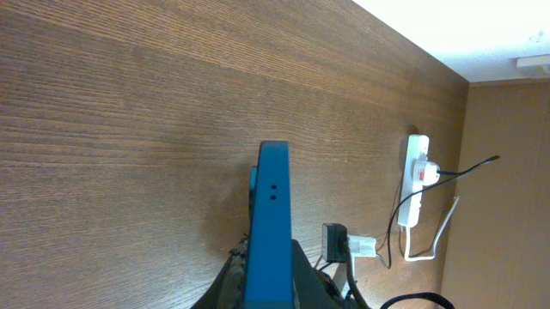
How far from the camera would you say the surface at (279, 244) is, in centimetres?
~8.1 centimetres
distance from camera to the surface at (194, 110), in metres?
~0.279 metres
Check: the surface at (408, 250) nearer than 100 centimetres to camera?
yes
